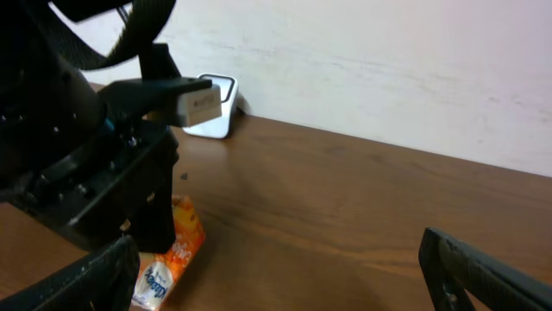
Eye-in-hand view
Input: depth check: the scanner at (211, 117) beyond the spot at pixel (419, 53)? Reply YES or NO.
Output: NO
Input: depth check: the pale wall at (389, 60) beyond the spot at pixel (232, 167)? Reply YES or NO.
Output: YES
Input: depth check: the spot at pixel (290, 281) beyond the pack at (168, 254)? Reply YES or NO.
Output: YES
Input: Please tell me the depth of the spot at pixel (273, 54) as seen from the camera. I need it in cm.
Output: roughly 56.4 centimetres
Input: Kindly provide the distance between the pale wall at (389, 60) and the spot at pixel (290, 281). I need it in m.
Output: roughly 0.433 metres
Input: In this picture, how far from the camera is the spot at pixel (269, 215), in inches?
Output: roughly 14.2 inches
